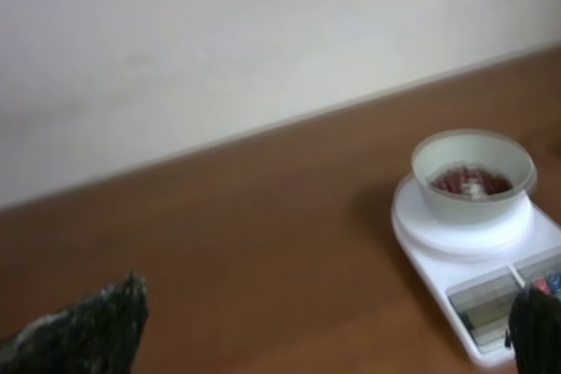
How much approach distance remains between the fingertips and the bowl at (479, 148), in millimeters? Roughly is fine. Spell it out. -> three hundred thirty-nine millimetres
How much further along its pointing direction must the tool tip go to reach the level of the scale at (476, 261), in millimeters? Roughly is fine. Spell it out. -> two hundred twenty-eight millimetres
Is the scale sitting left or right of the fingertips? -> right
